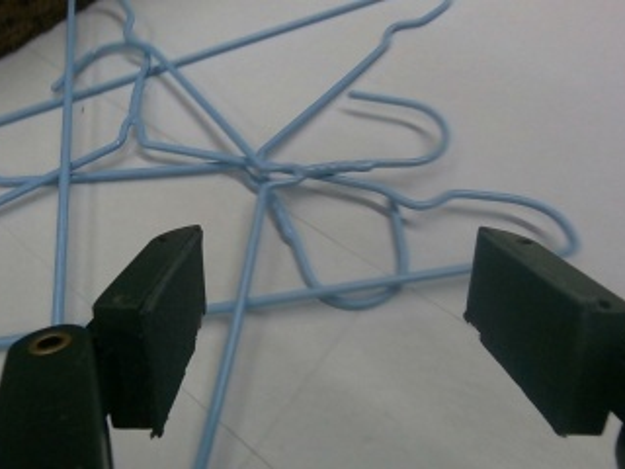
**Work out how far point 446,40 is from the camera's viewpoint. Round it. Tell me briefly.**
Point 446,40 has a depth from the camera of 28 cm.

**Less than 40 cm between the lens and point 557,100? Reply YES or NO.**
YES.

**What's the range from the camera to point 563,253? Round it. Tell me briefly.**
In camera coordinates, point 563,253 has a depth of 20 cm.

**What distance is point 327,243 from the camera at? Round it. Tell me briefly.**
Point 327,243 is at a depth of 20 cm.

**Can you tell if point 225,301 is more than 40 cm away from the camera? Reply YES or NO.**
NO.

